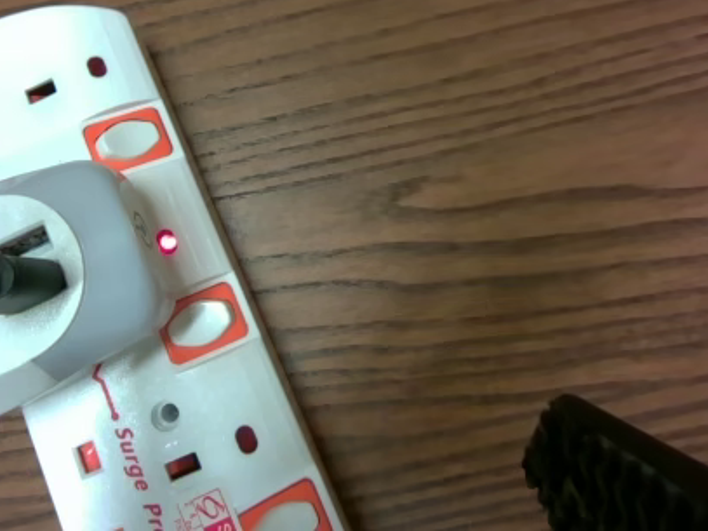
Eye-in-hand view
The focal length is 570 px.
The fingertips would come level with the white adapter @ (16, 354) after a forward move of 2.0 centimeters.
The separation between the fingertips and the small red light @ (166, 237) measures 6.9 centimeters.
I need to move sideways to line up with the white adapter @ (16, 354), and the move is 5.2 centimeters left.
